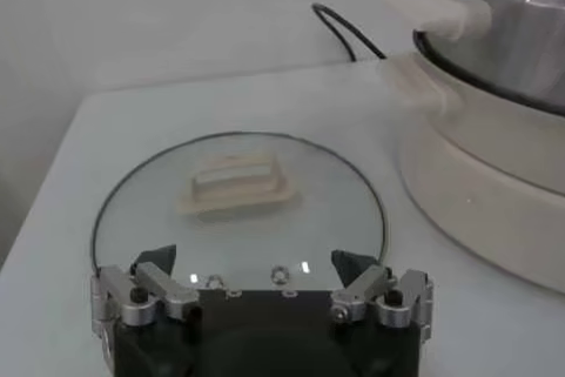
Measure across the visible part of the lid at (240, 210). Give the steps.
Actual size ≈ 27.5 cm
Opposite edges: (105, 205), (384, 216)
Size in pixels = √((384 − 105)² + (216 − 205)²) = 279 px
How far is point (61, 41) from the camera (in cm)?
56.2
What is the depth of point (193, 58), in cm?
59.7
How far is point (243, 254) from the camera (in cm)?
33.4
